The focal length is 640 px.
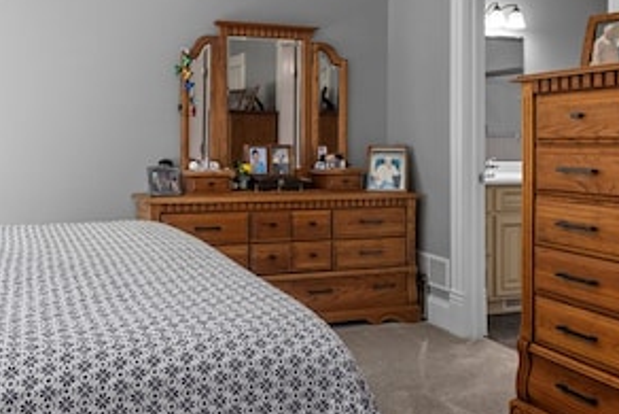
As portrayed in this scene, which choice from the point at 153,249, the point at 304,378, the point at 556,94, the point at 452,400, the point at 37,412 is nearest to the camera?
the point at 37,412

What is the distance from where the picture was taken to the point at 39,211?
357 cm

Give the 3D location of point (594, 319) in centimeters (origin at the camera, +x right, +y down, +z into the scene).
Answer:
(95, 37, 240)

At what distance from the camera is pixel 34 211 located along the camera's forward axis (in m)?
3.56

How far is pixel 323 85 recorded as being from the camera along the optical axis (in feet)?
13.9

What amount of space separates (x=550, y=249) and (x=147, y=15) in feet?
8.43

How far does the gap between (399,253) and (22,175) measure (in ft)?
7.68

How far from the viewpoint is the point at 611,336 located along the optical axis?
2.34 meters

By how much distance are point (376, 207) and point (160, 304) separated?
2.78m

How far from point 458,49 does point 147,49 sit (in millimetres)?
1836

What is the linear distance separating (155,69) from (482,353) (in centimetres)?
245

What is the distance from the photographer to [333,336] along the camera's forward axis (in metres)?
1.32

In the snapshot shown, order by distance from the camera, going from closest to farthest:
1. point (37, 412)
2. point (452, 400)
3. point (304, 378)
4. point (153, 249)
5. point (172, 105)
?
point (37, 412) < point (304, 378) < point (153, 249) < point (452, 400) < point (172, 105)

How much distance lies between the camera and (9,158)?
3.45m

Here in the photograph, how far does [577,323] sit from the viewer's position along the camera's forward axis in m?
2.47

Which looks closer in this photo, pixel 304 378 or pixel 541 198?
pixel 304 378

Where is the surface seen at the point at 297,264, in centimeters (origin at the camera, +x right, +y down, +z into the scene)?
(-9, 33, 385)

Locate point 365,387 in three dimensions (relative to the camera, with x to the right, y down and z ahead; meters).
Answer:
(0.10, 0.34, 1.28)

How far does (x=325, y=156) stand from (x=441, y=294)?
1.10 meters

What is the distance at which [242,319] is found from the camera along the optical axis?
130cm

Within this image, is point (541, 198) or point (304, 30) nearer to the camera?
point (541, 198)

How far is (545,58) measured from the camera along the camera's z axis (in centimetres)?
489

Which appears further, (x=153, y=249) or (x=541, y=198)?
(x=541, y=198)
